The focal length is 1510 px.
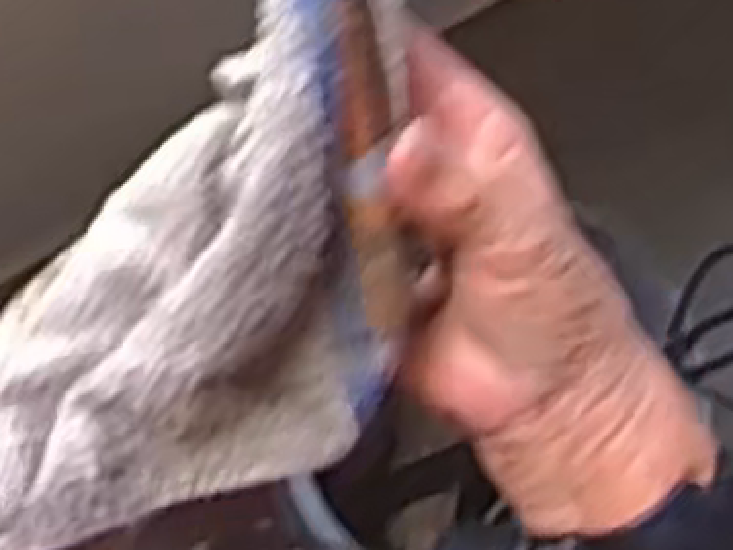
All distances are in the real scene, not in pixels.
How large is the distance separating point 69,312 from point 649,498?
173 millimetres

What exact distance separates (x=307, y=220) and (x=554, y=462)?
0.119 metres

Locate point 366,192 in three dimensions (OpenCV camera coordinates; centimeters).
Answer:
(-0.1, -2.2, 39.9)

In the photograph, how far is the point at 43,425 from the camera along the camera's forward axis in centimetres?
40.5

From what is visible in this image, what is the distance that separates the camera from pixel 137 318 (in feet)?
1.347

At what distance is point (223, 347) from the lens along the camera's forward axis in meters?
0.398

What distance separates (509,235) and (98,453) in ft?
0.411

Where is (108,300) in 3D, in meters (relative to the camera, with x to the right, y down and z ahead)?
(-0.071, 0.007, 0.409)

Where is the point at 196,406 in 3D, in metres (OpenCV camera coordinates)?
(-0.047, 0.036, 0.416)

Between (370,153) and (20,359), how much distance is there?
0.364 feet

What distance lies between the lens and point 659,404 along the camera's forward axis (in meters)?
0.446

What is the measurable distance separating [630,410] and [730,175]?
50.91 inches

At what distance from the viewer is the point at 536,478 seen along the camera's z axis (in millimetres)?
457

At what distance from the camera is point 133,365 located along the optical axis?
403mm

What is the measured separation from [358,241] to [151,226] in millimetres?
56

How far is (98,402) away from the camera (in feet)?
1.343

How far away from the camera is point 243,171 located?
1.253ft

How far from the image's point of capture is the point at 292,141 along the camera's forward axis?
370 mm
